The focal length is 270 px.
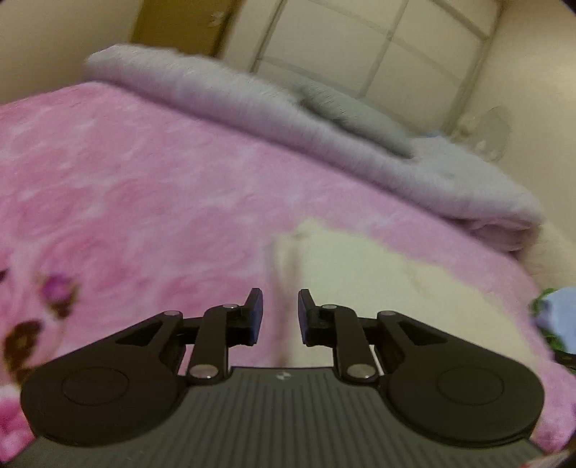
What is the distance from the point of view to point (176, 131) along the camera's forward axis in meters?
0.54

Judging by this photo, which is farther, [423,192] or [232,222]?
[423,192]

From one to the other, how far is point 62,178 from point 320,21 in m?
2.09

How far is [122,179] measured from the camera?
1.069 ft

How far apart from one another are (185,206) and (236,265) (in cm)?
11.8

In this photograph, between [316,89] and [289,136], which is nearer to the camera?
[289,136]

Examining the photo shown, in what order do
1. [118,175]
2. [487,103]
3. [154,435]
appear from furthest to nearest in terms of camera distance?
[487,103], [118,175], [154,435]

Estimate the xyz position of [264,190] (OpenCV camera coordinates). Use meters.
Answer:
(-0.034, -0.075, 0.475)

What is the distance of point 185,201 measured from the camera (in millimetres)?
353

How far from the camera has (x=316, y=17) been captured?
1.55 m

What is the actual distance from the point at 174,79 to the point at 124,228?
23.15 inches

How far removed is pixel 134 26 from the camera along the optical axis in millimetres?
1440

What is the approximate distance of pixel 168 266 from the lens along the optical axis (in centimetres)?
24.5

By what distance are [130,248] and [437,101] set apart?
2.49 m

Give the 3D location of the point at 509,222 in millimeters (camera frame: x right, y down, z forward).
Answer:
(952, -39, 830)

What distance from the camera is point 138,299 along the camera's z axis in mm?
198

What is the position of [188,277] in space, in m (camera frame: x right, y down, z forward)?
(-0.092, 0.044, 0.247)

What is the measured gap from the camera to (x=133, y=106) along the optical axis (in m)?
0.57

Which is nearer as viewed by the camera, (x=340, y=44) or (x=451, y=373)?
(x=451, y=373)

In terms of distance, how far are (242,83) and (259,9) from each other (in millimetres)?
1442

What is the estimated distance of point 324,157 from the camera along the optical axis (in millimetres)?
739

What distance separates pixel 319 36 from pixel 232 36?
0.66 m

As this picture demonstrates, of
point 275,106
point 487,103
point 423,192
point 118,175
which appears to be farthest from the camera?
point 487,103
